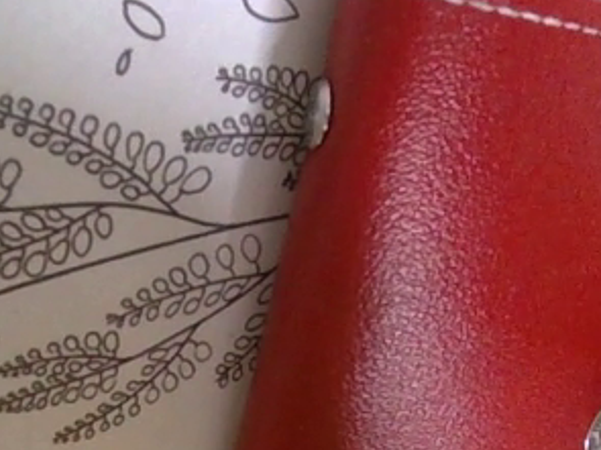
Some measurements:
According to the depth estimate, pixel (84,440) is 3.1 in from the camera.
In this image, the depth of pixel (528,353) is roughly 3.7 in.
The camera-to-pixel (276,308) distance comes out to 3.4 in.
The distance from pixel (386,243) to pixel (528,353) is 1.1 in.
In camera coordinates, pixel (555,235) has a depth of 3.5 in.
